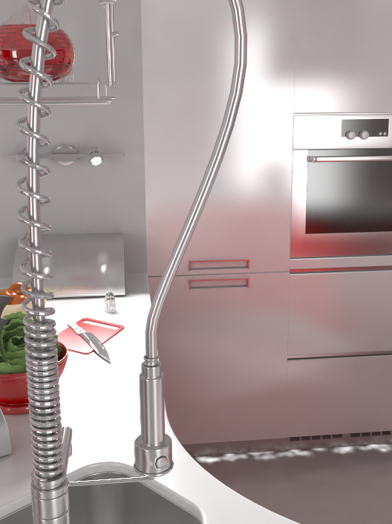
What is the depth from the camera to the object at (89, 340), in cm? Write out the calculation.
Edge pixels: (67, 321), (110, 363)
True span across the line of sight ≈ 17.7 cm
Apparent span = √((110 - 67)² + (363 - 321)²) = 60 px
Focal length ≈ 660 px
Depth = focal length × true span / apparent span = 660 × 17.7 / 60 = 194.7 cm
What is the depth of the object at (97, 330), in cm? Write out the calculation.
Edge pixels: (57, 338), (123, 326)
True span across the line of sight ≈ 20.4 cm
Apparent span = √((123 - 57)² + (338 - 326)²) = 67 px
Depth = focal length × true span / apparent span = 660 × 20.4 / 67 = 201.0 cm
